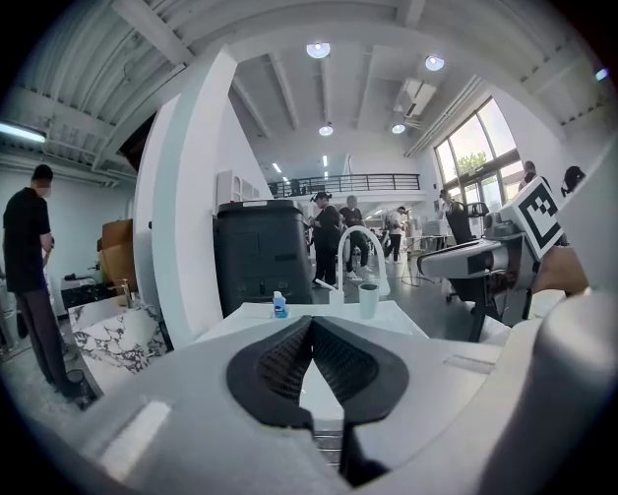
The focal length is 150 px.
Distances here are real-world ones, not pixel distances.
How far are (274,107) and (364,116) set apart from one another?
3226 mm

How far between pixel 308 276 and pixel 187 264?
0.65m

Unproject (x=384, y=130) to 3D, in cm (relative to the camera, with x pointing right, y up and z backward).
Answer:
(299.8, 465.3, -459.9)

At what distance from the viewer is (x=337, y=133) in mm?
4867

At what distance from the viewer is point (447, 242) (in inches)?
81.03

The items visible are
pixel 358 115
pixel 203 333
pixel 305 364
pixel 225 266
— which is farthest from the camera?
pixel 358 115

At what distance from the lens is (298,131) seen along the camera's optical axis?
16.012 feet

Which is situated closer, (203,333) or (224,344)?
(224,344)

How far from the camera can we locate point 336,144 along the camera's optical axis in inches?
201.45

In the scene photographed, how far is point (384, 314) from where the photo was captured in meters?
0.53

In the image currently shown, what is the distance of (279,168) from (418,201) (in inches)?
235.59

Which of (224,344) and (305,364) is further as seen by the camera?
(305,364)

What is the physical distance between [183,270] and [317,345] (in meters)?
0.69

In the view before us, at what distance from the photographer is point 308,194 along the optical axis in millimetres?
5874

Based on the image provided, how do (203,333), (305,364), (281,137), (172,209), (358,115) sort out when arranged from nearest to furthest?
(305,364) < (172,209) < (203,333) < (358,115) < (281,137)

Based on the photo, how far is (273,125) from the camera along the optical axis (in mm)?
4676

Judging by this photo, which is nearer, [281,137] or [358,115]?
[358,115]

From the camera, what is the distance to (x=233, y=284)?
0.79m

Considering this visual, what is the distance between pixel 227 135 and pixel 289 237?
2.44 metres

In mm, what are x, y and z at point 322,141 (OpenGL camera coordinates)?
(523, 4183, -5081)

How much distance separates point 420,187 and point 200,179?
23.558ft

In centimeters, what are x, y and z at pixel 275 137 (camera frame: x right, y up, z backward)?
(-136.4, 442.6, -506.3)

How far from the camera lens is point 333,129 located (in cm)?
475.3
